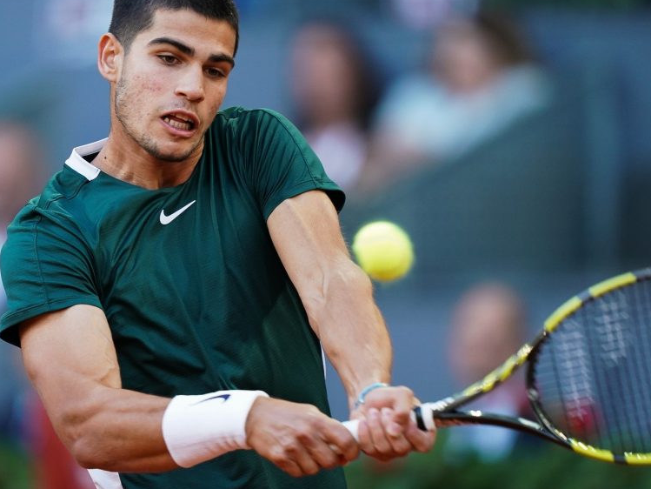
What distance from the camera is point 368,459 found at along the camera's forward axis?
17.9 meters

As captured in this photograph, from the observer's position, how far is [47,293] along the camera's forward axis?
677 centimetres

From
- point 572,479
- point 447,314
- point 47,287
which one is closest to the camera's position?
point 47,287

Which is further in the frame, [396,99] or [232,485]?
[396,99]

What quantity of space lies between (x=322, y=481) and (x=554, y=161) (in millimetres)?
14283

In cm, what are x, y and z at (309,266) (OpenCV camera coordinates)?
(-4, 6, 708)

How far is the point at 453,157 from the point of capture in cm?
2117

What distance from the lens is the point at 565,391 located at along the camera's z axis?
10577 mm

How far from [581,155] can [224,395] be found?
15118 mm

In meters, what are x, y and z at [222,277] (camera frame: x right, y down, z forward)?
(-0.28, 0.09, 7.20)

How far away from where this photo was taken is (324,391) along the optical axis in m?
7.47

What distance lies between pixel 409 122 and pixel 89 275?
1465 cm

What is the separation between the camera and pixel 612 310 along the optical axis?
31.9 feet

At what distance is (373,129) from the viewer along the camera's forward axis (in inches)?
848

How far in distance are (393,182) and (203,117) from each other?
45.7 ft

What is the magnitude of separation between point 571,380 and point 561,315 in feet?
8.40

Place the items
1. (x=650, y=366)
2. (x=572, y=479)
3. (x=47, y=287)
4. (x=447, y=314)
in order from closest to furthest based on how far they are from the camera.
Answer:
(x=47, y=287), (x=650, y=366), (x=572, y=479), (x=447, y=314)

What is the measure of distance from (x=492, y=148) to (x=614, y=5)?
2037mm

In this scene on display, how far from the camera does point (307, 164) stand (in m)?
7.35

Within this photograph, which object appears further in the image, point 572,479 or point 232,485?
point 572,479

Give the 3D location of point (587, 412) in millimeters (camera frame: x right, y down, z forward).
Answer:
(945, 605, 9475)

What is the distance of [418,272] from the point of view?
68.7 ft

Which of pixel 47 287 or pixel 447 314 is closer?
pixel 47 287
